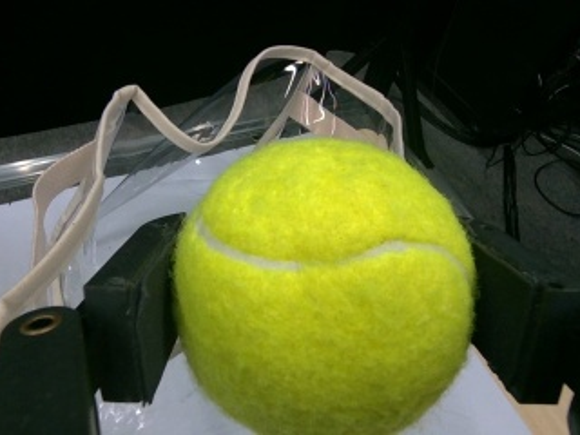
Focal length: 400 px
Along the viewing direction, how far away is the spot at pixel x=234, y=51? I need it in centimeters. 132.3 centimeters
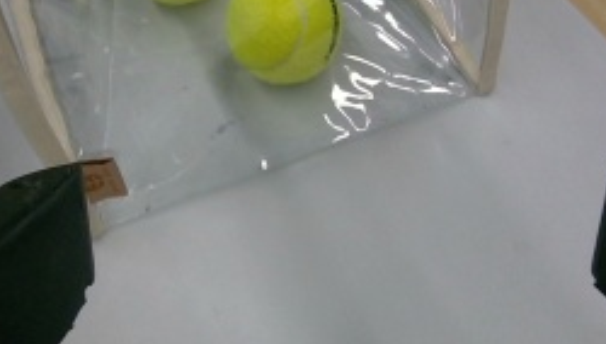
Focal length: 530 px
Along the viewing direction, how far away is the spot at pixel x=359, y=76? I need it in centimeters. 32.4 centimeters
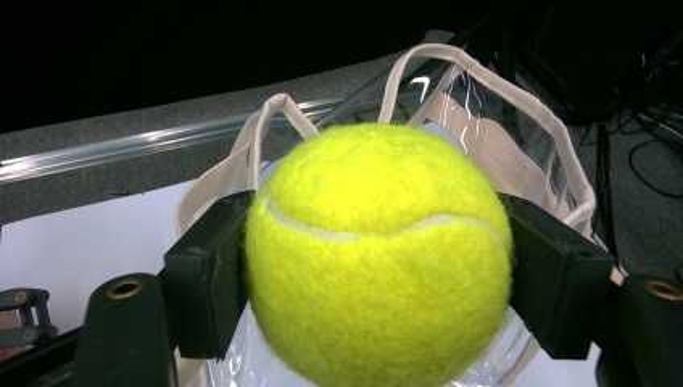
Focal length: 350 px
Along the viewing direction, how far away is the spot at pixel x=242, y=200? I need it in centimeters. 9.2 centimeters
